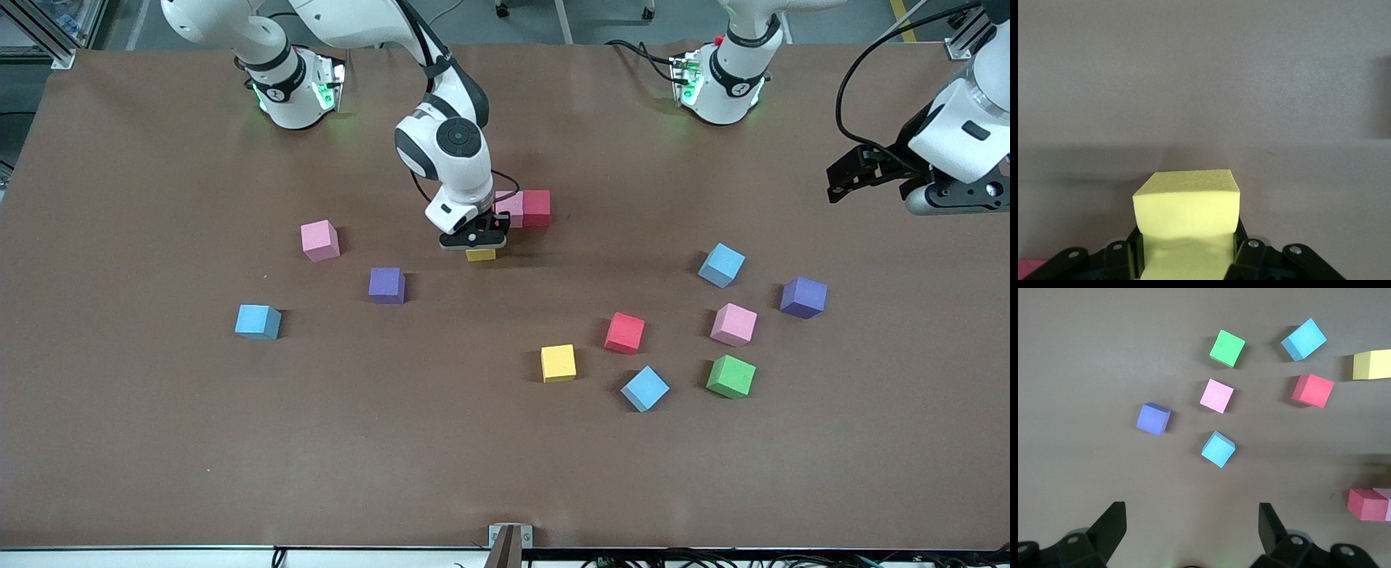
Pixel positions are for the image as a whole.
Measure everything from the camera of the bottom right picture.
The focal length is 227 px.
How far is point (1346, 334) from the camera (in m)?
0.537
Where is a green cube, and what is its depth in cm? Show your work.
Position in the image: (1227, 347)
Opposite edges: (1220, 362), (1233, 335)
Span in the image = √((1233 − 1220)² + (362 − 335)²) = 30 px
Actual span ≈ 6.3 cm
Depth = focal length × actual span / span in the image = 227 × 6.3 / 30 = 47.7 cm
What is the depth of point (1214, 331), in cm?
55.0
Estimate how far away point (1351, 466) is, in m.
0.601
